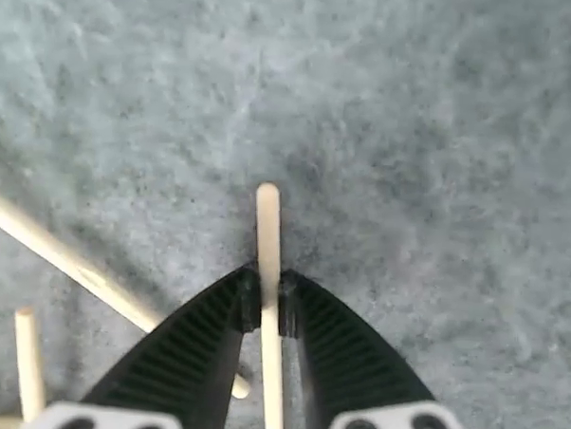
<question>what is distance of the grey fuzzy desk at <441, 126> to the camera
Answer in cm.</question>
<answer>Around 9.8 cm.</answer>
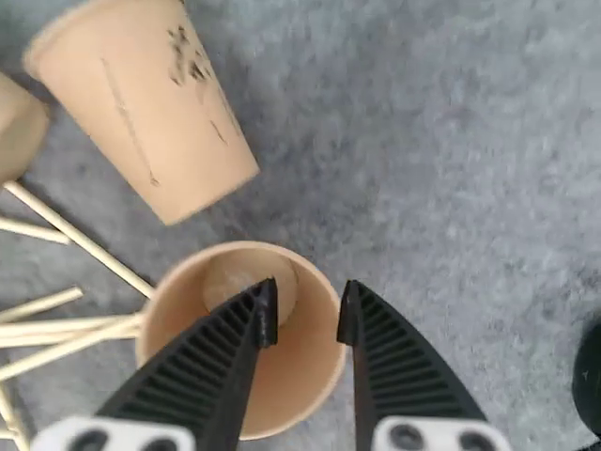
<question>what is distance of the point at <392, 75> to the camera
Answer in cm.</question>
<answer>Around 24.0 cm.</answer>
